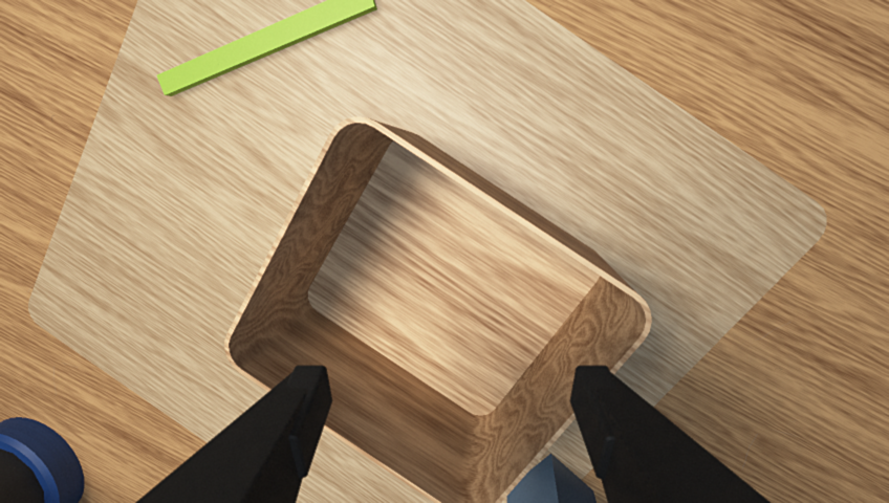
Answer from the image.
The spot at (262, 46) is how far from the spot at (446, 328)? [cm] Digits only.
18.9
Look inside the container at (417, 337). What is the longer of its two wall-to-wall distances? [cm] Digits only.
13.7
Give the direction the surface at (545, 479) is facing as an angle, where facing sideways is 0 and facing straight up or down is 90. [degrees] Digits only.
0
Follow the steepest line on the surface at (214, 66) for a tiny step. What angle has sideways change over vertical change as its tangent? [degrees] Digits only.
89
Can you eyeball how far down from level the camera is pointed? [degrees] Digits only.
75
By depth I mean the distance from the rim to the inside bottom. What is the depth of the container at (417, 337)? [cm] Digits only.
7.4
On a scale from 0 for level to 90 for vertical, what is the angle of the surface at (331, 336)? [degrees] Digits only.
90
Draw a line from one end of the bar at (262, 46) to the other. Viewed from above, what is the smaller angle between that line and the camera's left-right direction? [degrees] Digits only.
17
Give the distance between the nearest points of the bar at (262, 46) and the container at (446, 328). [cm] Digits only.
6.3
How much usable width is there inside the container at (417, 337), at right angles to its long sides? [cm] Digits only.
12.3
